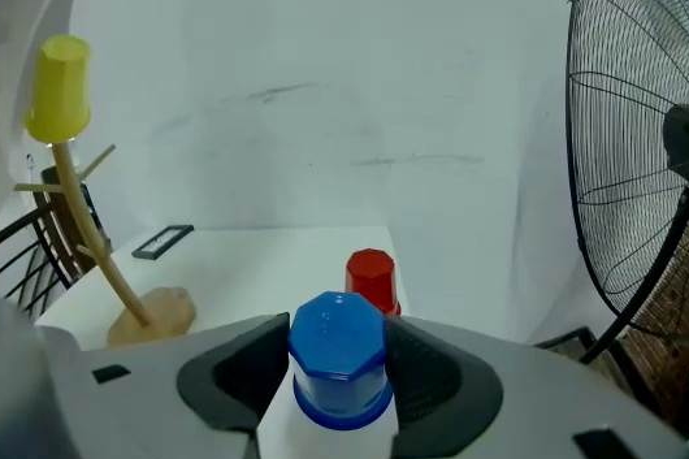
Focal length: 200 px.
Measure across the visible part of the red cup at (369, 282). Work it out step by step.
Actual size ≈ 4.9 cm
Edge pixels: (346, 282), (395, 282)
Apparent size = 395 − 346 = 49 px
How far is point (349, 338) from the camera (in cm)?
8.4
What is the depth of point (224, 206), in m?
0.447
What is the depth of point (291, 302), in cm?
25.4
